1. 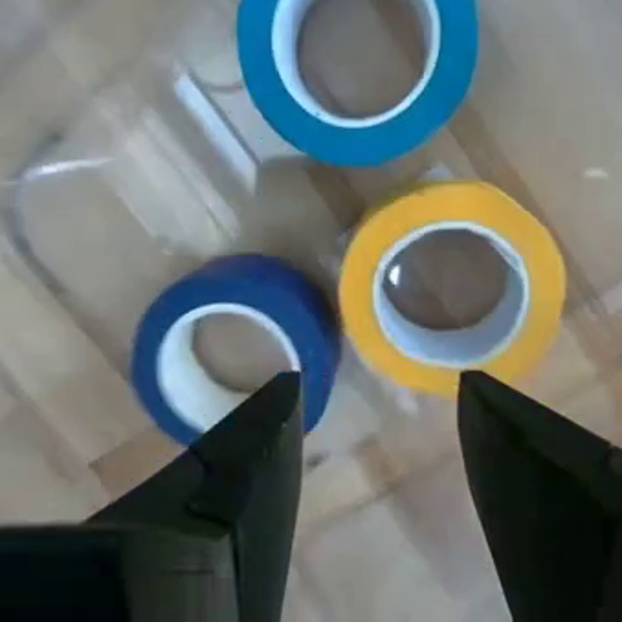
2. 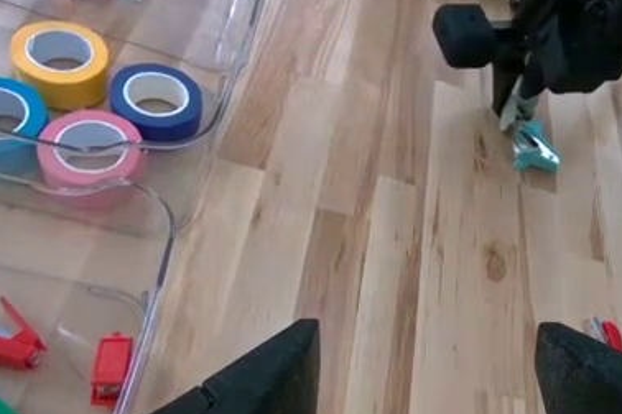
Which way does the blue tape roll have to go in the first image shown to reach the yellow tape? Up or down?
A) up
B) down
B
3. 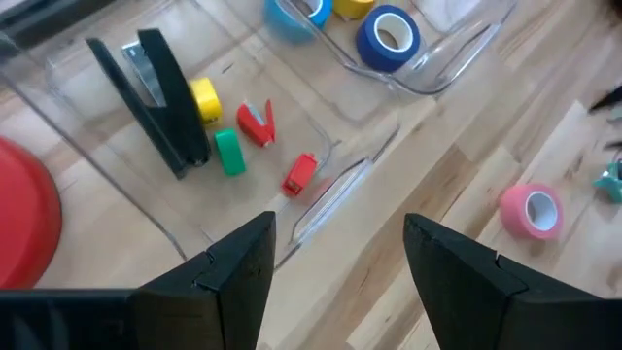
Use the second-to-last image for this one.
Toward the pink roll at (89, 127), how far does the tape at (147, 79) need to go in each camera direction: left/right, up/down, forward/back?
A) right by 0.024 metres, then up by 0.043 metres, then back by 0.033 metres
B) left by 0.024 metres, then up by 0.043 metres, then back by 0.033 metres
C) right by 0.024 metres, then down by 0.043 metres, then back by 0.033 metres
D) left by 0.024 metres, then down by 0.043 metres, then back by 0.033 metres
D
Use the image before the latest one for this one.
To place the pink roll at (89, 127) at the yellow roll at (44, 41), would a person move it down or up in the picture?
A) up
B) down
A
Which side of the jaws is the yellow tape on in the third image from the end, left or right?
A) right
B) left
A
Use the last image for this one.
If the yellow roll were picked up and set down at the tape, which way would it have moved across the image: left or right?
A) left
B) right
B
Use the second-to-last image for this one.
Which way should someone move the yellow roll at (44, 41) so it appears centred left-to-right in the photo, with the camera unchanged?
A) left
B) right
B
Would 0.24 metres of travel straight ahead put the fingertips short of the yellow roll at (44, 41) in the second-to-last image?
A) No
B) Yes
B
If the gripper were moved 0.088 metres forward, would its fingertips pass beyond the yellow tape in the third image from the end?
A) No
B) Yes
B
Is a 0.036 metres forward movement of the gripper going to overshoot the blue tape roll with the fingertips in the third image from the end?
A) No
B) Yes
A
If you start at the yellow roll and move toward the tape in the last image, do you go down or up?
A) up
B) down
B
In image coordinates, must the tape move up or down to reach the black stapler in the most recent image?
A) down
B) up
B
